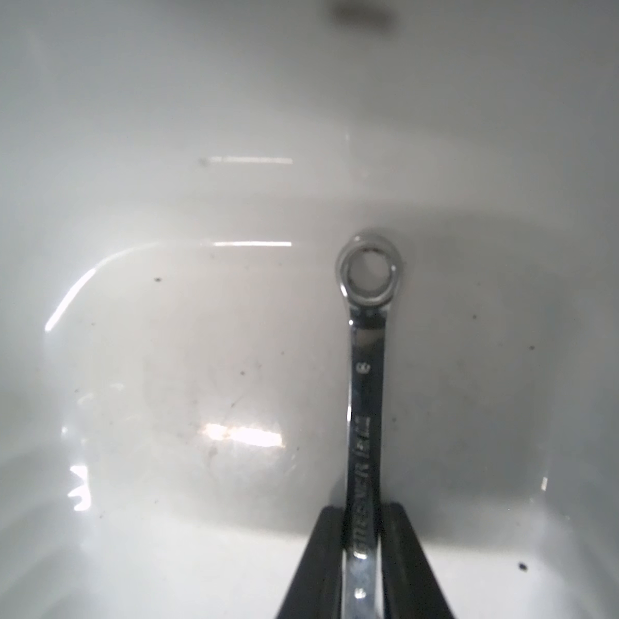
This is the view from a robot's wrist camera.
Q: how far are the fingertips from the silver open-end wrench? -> 0.056 m
